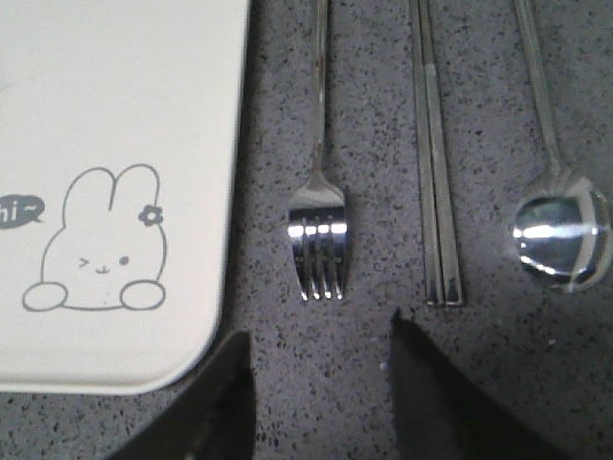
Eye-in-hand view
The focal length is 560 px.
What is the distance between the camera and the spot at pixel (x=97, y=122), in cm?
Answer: 28.6
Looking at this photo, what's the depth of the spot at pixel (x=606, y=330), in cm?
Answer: 20.9
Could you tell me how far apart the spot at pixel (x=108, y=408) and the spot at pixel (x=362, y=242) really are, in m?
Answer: 0.123
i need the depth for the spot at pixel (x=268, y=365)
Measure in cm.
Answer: 22.8
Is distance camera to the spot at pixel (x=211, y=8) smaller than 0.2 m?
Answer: No.
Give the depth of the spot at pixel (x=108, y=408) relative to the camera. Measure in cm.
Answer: 23.3
